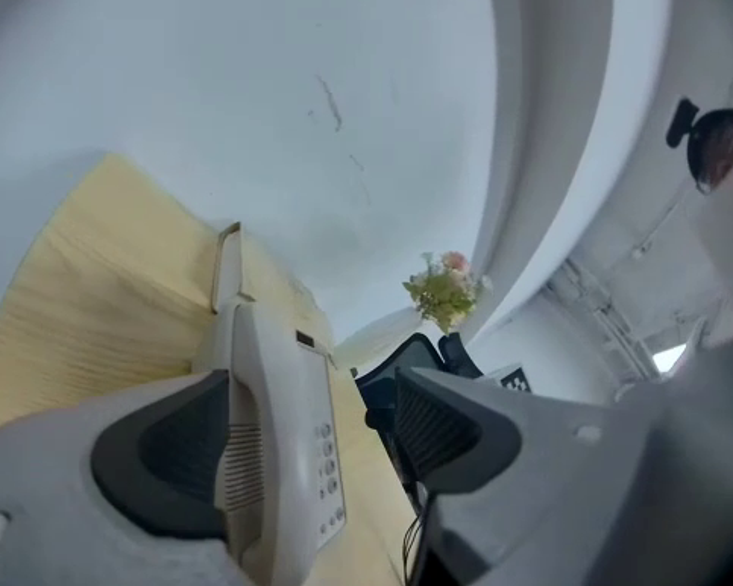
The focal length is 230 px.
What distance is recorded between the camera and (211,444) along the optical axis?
0.070 meters

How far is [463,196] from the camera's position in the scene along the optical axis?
567 mm

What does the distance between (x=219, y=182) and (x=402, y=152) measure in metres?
0.311

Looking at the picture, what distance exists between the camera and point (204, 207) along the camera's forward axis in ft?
0.845

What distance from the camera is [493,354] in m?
3.079

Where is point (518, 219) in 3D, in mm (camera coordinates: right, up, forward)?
(566, 250, 767)

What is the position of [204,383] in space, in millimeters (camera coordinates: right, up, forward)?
(-57, -35, 69)

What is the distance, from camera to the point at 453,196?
543 millimetres

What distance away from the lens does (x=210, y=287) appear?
23.1 centimetres

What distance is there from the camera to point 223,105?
0.577ft

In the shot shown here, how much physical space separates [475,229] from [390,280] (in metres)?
0.356

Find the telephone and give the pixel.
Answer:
(276, 434)

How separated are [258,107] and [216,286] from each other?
22.8 centimetres

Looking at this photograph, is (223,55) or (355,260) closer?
(223,55)

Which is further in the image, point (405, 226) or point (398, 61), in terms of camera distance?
point (405, 226)

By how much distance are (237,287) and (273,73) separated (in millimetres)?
255

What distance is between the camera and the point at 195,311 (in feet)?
0.637

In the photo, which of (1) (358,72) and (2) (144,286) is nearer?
(2) (144,286)
